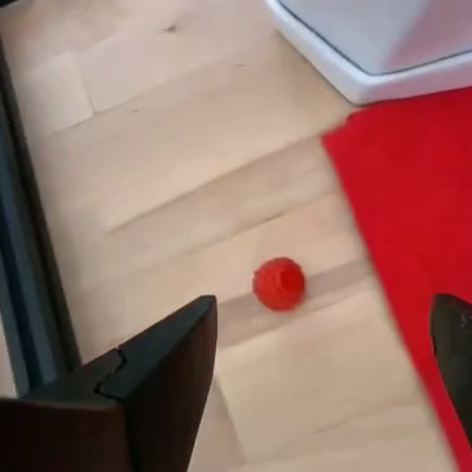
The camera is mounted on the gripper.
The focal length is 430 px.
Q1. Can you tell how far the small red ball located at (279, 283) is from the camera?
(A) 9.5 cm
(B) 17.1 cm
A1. B

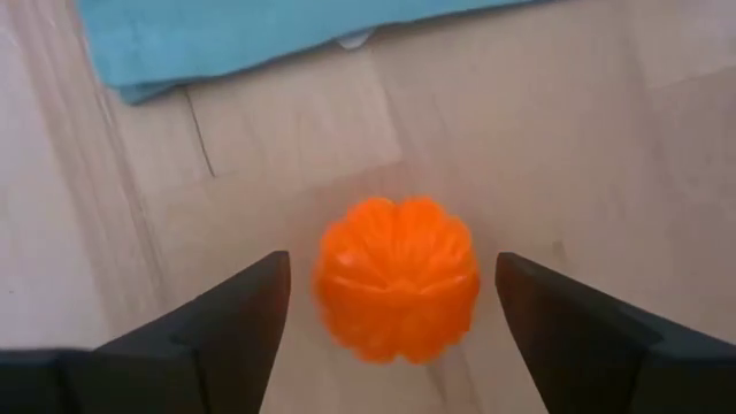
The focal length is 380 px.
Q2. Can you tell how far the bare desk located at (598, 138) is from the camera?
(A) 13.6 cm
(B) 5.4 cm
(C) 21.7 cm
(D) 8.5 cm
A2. A

